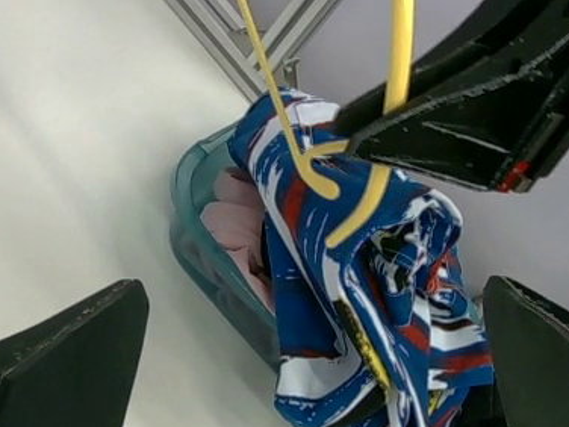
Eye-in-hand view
<question>Work out how far pixel 6,397 is from pixel 291,85. Answer in centimetres.</question>
<answer>70 centimeters</answer>
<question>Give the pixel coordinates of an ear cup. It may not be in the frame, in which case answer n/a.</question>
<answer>n/a</answer>
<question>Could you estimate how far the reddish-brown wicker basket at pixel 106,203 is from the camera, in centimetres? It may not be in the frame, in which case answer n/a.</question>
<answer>n/a</answer>
